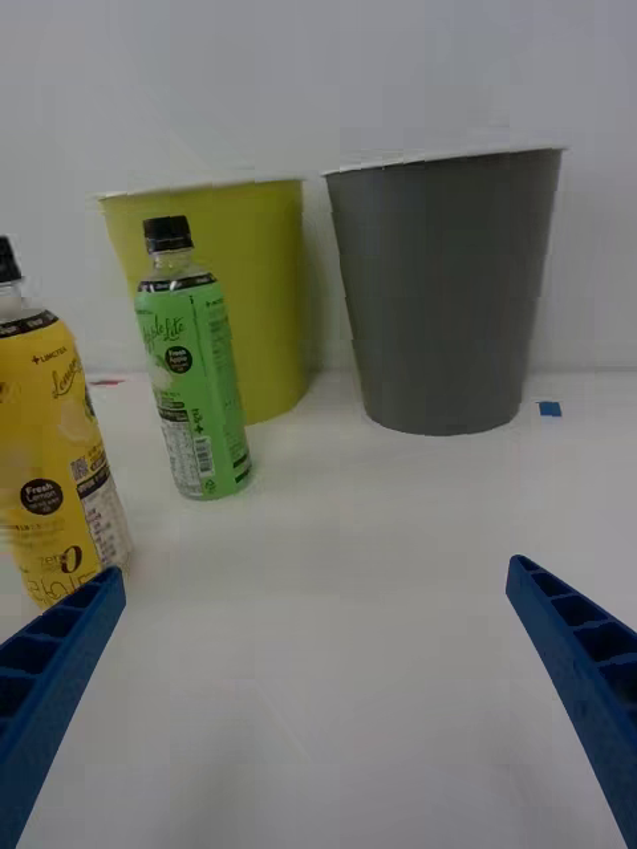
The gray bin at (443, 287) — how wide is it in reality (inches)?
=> Approximately 6.5 inches.
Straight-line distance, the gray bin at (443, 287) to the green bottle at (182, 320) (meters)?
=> About 0.203 meters, straight-line.
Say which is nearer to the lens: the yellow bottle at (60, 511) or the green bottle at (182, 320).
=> The yellow bottle.
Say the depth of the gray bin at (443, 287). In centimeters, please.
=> About 40.8 centimeters.
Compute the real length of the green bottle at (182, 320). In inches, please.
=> 8.0 inches or so.
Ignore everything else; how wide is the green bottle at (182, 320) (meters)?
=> About 0.059 meters across.
